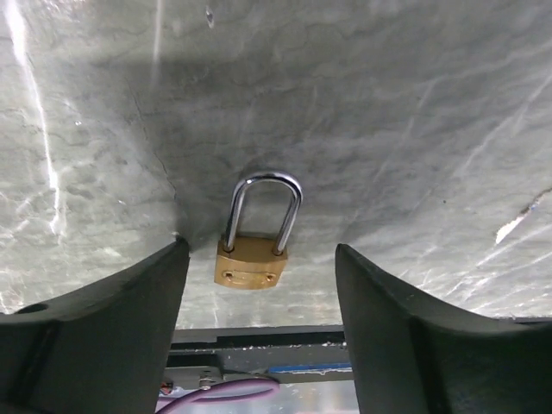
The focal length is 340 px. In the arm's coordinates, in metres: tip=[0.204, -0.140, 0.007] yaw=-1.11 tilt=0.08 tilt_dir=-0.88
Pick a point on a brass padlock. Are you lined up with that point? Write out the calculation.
Brass padlock: at (250, 262)
Where the gripper would land: (261, 249)
Gap right in the image: about -0.006 m
Gap up in the image: about 0.002 m
Image right, in the arm's axes = (cos(yaw), sin(yaw)) = (cos(-1.11), sin(-1.11)) = (0.445, -0.896)
Image up, in the arm's axes = (-sin(yaw), cos(yaw)) = (0.896, 0.445)
Move = gap right * image right + gap up * image up = -0.006 * (0.445, -0.896) + 0.002 * (0.896, 0.445) = (-0.001, 0.006) m
Goal = tip + move = (0.204, -0.140) + (-0.001, 0.006) = (0.203, -0.134) m
Distance to move = sqrt((-0.001)^2 + 0.006^2) = 0.006 m
Lined up (within 0.02 m)? 0.006 < 0.02, so yes
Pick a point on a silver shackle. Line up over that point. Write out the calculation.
Silver shackle: at (280, 177)
Where the gripper would land: (261, 249)
Gap right in the image: about 0.007 m
Gap up in the image: about 0.042 m
Image right, in the arm's axes = (cos(yaw), sin(yaw)) = (cos(-1.11), sin(-1.11)) = (0.445, -0.896)
Image up, in the arm's axes = (-sin(yaw), cos(yaw)) = (0.896, 0.445)
Move = gap right * image right + gap up * image up = 0.007 * (0.445, -0.896) + 0.042 * (0.896, 0.445) = (0.041, 0.012) m
Goal = tip + move = (0.204, -0.140) + (0.041, 0.012) = (0.245, -0.128) m
Distance to move = sqrt(0.041^2 + 0.012^2) = 0.043 m
Lined up before moving (within 0.02 m)? 0.043 >= 0.02, so no
